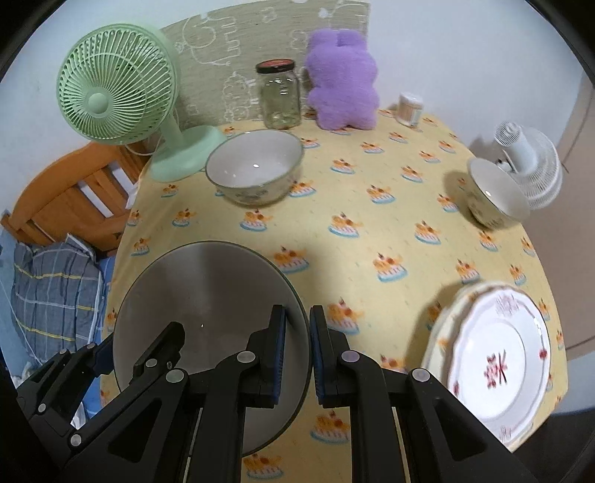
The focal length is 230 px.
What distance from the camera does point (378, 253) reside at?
10.20 inches

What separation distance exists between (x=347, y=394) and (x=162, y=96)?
349mm

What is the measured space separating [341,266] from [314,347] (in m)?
0.174

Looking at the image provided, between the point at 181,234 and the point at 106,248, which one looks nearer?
the point at 181,234

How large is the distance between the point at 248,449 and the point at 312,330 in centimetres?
6.9

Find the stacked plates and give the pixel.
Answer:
(498, 364)

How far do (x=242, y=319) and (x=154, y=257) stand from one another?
0.690ft

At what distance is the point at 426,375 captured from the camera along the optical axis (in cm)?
6.3

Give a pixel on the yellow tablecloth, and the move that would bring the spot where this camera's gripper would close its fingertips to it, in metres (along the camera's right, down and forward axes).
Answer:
[372, 238], offset (0.092, -0.056, 0.141)

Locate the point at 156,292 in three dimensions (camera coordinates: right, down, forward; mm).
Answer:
(-93, 25, 131)

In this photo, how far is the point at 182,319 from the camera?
14.4 centimetres

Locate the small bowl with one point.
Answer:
(495, 203)

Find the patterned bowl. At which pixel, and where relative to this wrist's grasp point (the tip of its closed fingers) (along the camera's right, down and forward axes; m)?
(255,171), offset (-0.058, -0.153, 0.174)

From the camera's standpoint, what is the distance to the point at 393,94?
41.7 cm

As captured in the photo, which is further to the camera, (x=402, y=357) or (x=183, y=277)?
(x=402, y=357)

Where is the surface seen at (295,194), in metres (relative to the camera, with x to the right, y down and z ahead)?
(-0.001, -0.083, 0.312)

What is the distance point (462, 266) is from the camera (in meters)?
0.240

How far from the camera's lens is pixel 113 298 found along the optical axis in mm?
247

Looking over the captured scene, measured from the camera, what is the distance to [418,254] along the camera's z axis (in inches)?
10.01

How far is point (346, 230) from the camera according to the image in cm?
27.7
